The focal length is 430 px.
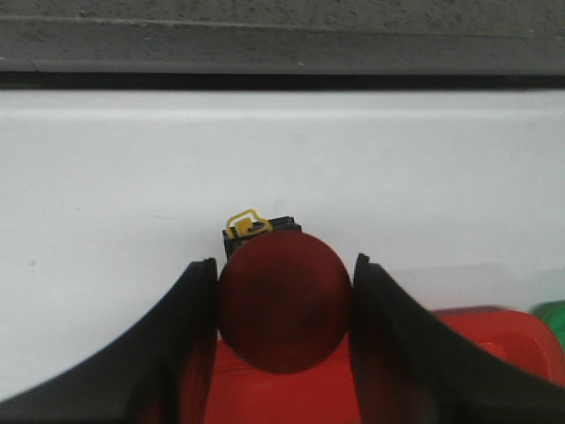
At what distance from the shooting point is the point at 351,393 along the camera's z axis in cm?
29.5

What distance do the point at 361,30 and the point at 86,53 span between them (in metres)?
0.153

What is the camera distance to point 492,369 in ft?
0.224

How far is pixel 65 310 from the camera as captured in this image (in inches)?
10.83

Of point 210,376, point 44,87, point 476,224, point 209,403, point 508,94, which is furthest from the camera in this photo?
point 508,94

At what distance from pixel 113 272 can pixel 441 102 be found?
27.8 centimetres

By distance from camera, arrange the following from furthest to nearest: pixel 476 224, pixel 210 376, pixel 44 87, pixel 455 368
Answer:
pixel 476 224, pixel 44 87, pixel 210 376, pixel 455 368

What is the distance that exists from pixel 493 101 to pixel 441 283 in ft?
0.516

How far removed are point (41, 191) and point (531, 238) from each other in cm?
35.8

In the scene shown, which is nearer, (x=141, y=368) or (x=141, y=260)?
(x=141, y=368)

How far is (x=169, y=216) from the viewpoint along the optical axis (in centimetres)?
29.8

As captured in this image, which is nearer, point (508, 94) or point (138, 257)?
point (138, 257)

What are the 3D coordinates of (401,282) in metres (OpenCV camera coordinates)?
(0.086, 0.065, 0.316)

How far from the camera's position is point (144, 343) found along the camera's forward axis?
77 millimetres

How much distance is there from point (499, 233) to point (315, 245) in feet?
0.888

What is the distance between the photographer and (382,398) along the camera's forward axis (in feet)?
0.295

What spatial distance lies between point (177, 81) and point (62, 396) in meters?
0.282

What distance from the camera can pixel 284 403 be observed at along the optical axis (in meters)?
0.284

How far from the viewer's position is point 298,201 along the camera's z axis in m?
0.316

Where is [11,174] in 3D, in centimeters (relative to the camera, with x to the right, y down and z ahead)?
(-17.7, -1.2, 28.5)

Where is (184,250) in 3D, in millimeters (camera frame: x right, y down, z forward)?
(-68, 40, 295)

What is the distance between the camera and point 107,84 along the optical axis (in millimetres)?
308

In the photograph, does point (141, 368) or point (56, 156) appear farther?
point (56, 156)
